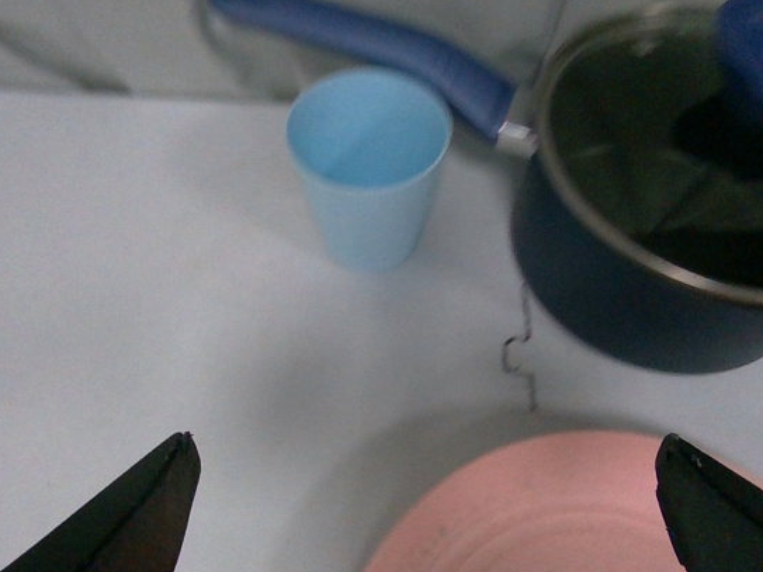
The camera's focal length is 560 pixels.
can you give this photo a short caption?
cup, pot and pink plate on a white surface
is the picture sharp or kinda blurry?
a bit blurry and soft
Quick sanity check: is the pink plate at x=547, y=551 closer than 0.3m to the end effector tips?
Yes
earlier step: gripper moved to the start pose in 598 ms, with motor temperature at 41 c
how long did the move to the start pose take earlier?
it took 598 ms.
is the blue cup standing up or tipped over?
the blue cup is standing upright.
